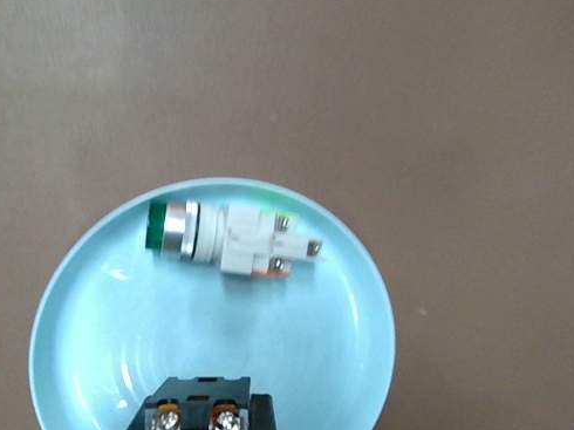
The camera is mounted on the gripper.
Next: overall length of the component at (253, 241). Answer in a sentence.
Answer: The longest measurement of the component at (253, 241) is around 3.2in.
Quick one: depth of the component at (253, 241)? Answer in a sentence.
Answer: From where the picture was taken, the component at (253, 241) is about 8.0in away.
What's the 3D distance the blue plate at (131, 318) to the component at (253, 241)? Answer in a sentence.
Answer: The estimated distance from the component at (253, 241) to the blue plate at (131, 318) is 3.1in.
